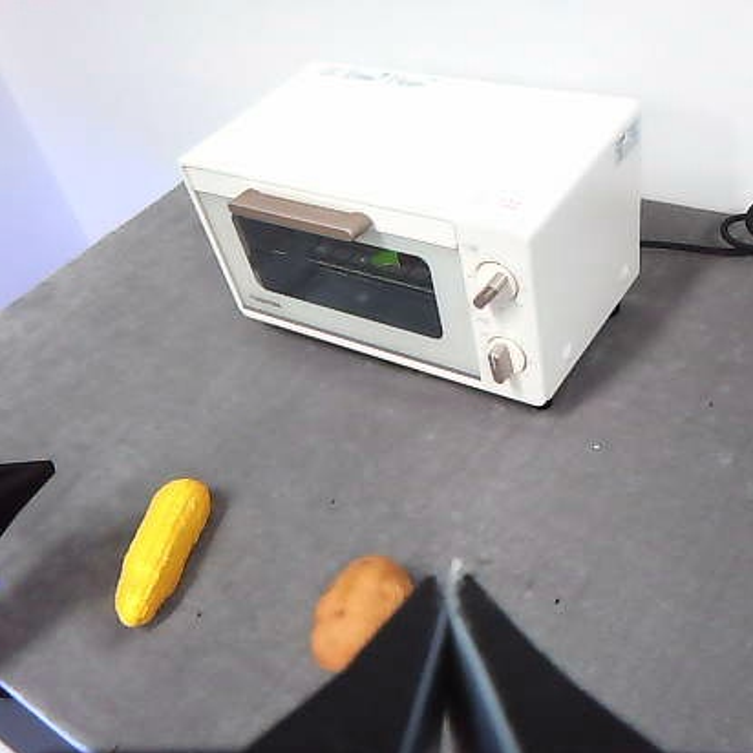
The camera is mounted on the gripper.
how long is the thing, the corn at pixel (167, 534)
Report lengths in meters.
0.129
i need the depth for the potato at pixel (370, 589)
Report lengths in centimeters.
57.5
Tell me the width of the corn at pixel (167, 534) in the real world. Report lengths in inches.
1.7
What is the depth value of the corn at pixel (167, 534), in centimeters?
66.0
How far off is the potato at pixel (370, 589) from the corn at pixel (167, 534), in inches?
7.6
